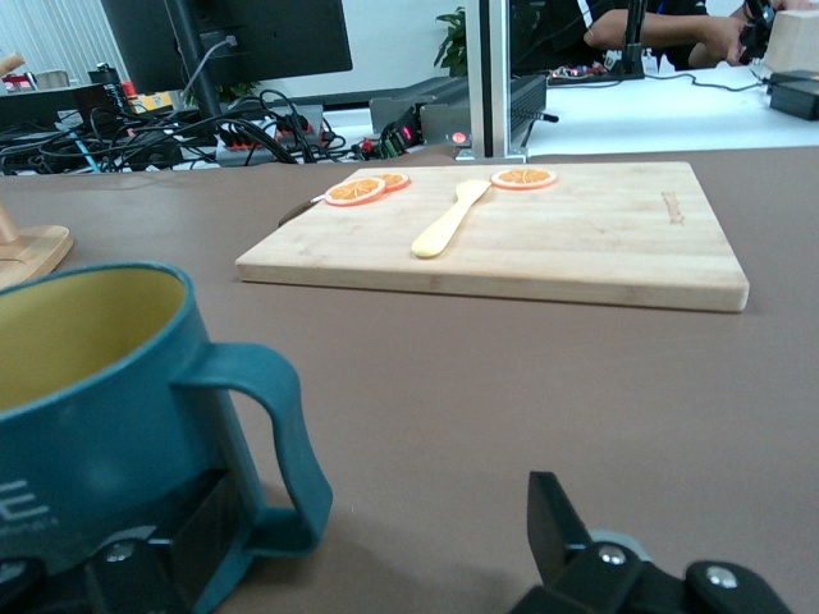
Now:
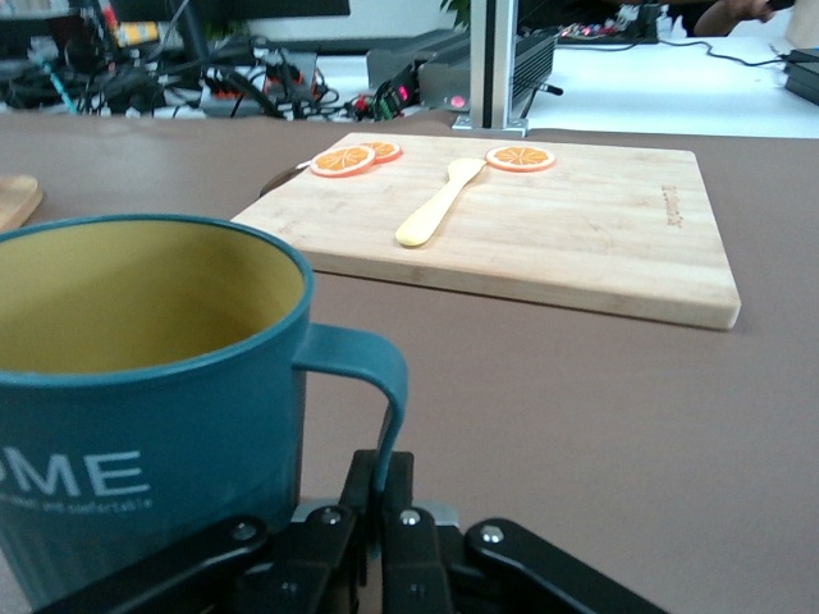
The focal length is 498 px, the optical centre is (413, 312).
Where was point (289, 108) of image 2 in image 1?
[300, 154]
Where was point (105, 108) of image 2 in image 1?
[126, 166]
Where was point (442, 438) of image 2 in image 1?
[471, 421]
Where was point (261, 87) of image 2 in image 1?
[273, 136]
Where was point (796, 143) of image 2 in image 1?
[787, 151]
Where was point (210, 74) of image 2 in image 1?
[225, 128]
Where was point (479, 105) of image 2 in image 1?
[480, 138]
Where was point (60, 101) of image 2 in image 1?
[85, 163]
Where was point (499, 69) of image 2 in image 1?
[497, 102]
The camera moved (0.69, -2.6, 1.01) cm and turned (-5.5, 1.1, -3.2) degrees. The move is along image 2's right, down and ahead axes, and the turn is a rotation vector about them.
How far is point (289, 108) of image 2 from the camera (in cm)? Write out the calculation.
In image 1: (300, 154)
Lens distortion: small
Without the rotation = (300, 154) rotated by (5.5, -1.1, 3.2) degrees = (296, 92)
Shift in y = 92 - 108 = -16 px
Pixels from centre = 92 - 312 = -220 px
Depth = (focal length * move down - pixels from centre * move ahead) / shift = (498 * (-2.6) - (-220) * 1.01) / (-16) = (-1294.8 - (-222.2)) / (-16) = -1072.6 / (-16) = 67.0 cm
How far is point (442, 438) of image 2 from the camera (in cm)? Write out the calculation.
In image 1: (471, 421)
Lens distortion: small
Without the rotation = (471, 421) rotated by (5.5, -1.1, 3.2) degrees = (456, 374)
Shift in y = 374 - 438 = -64 px
Pixels from centre = 374 - 312 = 62 px
Depth = (focal length * move down - pixels from centre * move ahead) / shift = (498 * (-2.6) - 62 * 1.01) / (-64) = (-1294.8 - 62.62) / (-64) = -1357.42 / (-64) = 21.2 cm
